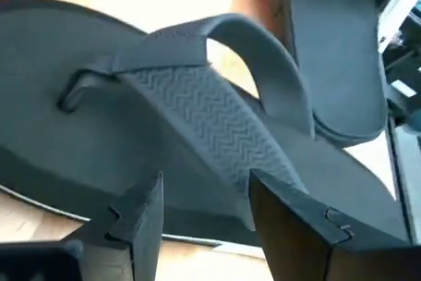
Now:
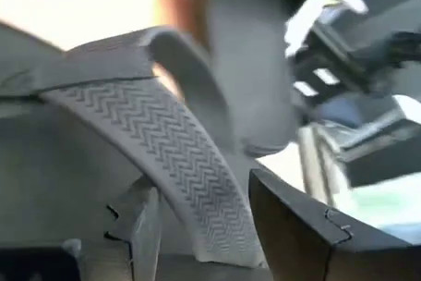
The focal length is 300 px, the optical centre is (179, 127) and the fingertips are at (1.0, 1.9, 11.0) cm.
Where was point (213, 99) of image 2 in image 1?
[287, 84]
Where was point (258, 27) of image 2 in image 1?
[344, 16]
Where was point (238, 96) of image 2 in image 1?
[320, 84]
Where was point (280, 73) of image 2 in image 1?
[368, 63]
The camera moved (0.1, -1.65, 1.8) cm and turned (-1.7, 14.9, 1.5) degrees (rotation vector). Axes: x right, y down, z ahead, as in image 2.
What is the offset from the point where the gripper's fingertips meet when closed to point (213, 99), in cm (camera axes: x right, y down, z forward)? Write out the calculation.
Match in image 1: (287, 84)
Lens distortion: small
Corrected for the turn = (287, 84) rotated by (1.7, -14.9, -1.5) degrees = (204, 76)
Disparity in y = 76 - 99 = -23 px
Pixels from centre = 76 - 127 = -51 px
Depth = (focal length * move down - pixels from centre * move ahead) / disparity = (300 * (-1.65) - (-51) * 1.8) / (-23) = (-495 - (-91.8)) / (-23) = -403.2 / (-23) = 17.5 cm
Right of the camera = (x - centre x) * depth / focal length = (213 - 179) * 17.5 / 300 = 2.0 cm
Down from the camera = (y - centre y) * depth / focal length = (99 - 127) * 17.5 / 300 = -1.6 cm
Offset = (right, down, depth) - fingertips = (2.0, -1.6, 17.5) - (1.0, 1.9, 11.0) = (1.0, -3.5, 6.5) cm
Would the fingertips close on that exact spot? no
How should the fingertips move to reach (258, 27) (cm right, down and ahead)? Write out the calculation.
Match in image 1: (344, 16)
Lens distortion: small
Corrected for the turn = (344, 16) rotated by (1.7, -14.9, -1.5) degrees = (252, 14)
Disparity in y = 14 - 27 = -13 px
Pixels from centre = 14 - 127 = -113 px
Depth = (focal length * move down - pixels from centre * move ahead) / disparity = (300 * (-1.65) - (-113) * 1.8) / (-13) = (-495 - (-203.4)) / (-13) = -291.6 / (-13) = 22.4 cm
Right of the camera = (x - centre x) * depth / focal length = (258 - 179) * 22.4 / 300 = 5.9 cm
Down from the camera = (y - centre y) * depth / focal length = (27 - 127) * 22.4 / 300 = -7.5 cm
Offset = (right, down, depth) - fingertips = (5.9, -7.5, 22.4) - (1.0, 1.9, 11.0) = (4.9, -9.4, 11.4) cm
Would the fingertips close on that exact spot? no
